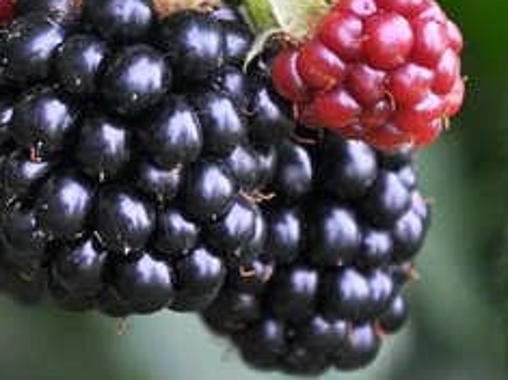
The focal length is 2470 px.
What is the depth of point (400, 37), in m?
0.162
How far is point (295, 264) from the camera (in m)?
0.173
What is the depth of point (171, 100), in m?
0.157
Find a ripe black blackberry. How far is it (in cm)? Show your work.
Location: (119, 145)
Edges: (11, 24), (223, 279)
Span in the image = sqrt((223 - 11)^2 + (279 - 24)^2) = 332 px
Physical span ≈ 2.1 cm
Depth = focal length * physical span / span in the image = 2470 * 2.1 / 332 = 15.6 cm
